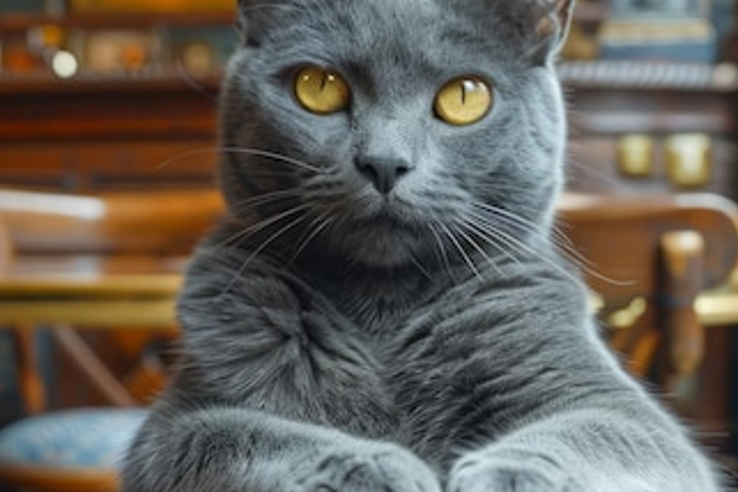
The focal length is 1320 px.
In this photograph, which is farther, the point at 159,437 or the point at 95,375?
the point at 95,375

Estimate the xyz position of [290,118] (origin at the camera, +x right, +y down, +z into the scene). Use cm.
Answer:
(-5, -9, 88)

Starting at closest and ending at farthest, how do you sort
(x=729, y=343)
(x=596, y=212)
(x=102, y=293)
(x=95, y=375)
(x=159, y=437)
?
(x=159, y=437), (x=596, y=212), (x=102, y=293), (x=95, y=375), (x=729, y=343)

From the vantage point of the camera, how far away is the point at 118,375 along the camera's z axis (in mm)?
3024

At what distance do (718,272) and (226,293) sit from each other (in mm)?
699

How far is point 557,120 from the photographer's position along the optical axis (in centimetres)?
99

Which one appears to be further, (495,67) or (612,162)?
(612,162)

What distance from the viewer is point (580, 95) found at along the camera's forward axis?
9.96 feet

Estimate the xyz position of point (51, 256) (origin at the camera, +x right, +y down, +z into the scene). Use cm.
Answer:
(-57, 2, 239)

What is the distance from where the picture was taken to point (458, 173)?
0.88m

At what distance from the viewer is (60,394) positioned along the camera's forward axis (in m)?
2.79

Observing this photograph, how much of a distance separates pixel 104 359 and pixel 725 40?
5.94ft

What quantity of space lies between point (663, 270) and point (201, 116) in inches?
80.7

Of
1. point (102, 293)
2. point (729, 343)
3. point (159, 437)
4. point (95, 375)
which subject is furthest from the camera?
point (729, 343)

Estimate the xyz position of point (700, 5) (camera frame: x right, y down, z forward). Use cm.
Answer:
(84, -61, 331)

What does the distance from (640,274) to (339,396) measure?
2.08ft

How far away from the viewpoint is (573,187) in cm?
305

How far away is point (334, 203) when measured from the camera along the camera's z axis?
850 millimetres

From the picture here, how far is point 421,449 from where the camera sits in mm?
834

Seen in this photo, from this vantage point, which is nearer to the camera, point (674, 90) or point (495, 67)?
point (495, 67)

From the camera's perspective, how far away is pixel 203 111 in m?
3.27

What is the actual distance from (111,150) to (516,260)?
2536 mm

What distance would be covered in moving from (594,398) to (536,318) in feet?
0.21
